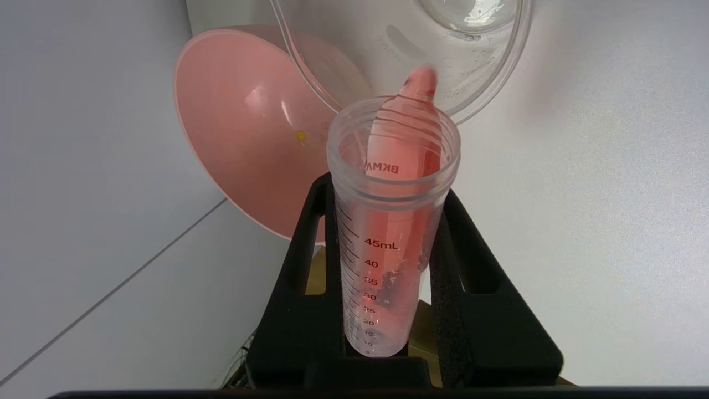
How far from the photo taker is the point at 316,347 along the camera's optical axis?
67 mm

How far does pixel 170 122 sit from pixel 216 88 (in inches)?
3.99

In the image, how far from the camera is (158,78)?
0.961 ft

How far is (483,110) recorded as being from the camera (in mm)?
219

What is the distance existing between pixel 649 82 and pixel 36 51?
0.336 m

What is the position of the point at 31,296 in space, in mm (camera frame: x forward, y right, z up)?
(274, -247, -77)

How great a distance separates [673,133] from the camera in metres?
0.176

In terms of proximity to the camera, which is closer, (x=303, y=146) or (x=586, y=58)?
(x=586, y=58)

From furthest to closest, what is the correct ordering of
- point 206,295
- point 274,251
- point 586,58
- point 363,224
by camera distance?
1. point 274,251
2. point 206,295
3. point 586,58
4. point 363,224

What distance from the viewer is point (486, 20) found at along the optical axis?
0.610 feet

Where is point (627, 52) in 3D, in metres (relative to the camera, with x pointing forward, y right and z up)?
(0.166, 0.130, 0.067)

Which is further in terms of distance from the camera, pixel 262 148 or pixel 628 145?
pixel 262 148

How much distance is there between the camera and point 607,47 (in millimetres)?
169

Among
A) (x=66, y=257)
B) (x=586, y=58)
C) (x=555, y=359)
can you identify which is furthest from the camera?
(x=66, y=257)

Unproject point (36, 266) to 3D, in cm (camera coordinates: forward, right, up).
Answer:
(26.9, -23.9, -5.3)

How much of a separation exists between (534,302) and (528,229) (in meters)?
0.079

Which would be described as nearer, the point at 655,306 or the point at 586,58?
the point at 586,58

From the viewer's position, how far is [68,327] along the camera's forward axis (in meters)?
0.315

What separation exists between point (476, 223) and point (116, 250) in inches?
12.61

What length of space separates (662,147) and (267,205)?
0.821 ft

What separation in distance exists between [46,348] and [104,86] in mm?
232

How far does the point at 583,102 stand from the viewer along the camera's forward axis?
0.188 m

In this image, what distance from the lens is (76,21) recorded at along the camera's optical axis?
0.737 ft
